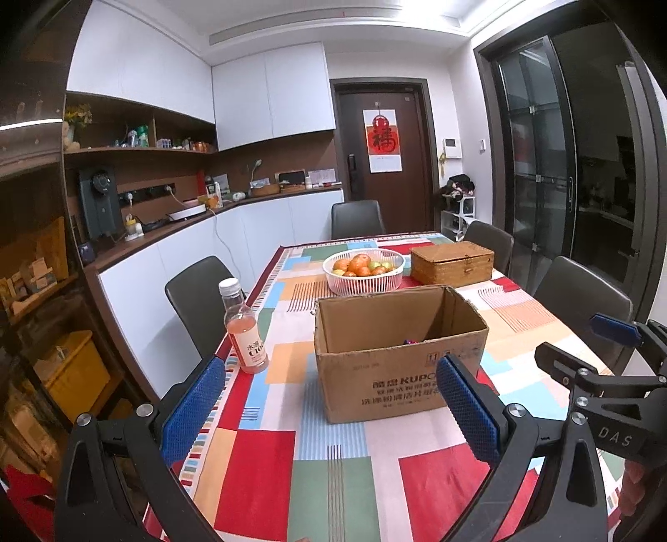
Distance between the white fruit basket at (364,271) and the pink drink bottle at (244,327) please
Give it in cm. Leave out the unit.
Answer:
38.6
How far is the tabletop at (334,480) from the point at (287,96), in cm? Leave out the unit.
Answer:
230.9
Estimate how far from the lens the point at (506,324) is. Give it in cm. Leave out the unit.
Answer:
50.7
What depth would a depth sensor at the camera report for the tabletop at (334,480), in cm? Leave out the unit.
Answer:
27.0
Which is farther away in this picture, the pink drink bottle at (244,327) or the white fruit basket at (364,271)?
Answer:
white fruit basket
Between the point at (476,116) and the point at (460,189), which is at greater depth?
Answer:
point at (460,189)
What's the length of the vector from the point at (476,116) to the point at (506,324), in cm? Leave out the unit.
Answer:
210.1
